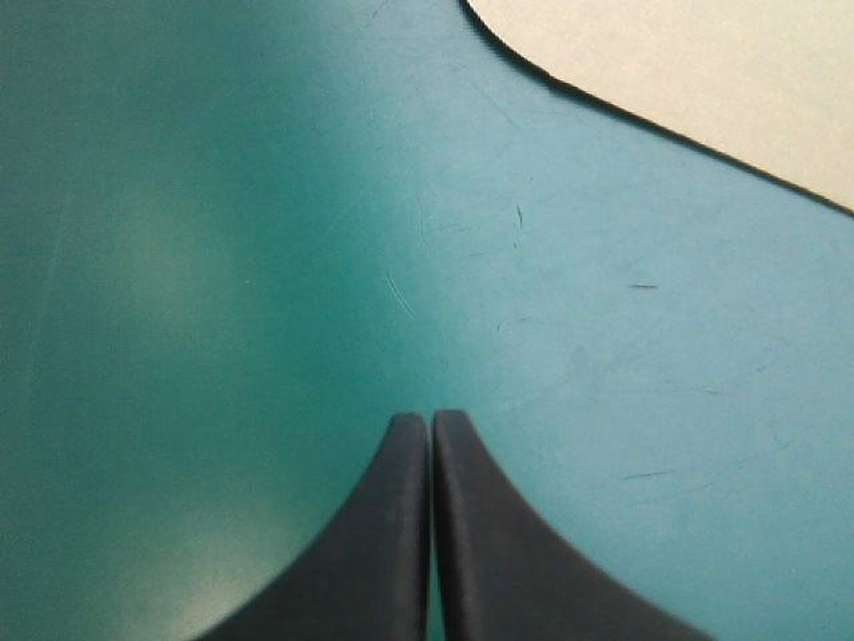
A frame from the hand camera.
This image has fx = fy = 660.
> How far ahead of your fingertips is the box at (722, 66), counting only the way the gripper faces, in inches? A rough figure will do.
7
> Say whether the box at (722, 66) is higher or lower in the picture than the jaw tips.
higher
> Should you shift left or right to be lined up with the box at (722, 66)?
right
